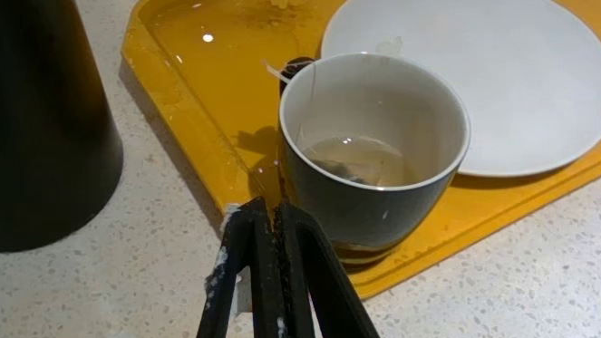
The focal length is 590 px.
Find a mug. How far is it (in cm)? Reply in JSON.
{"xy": [374, 120], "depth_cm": 33.1}
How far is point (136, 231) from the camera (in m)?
0.37
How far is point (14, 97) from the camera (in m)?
0.28
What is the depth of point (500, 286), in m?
0.35
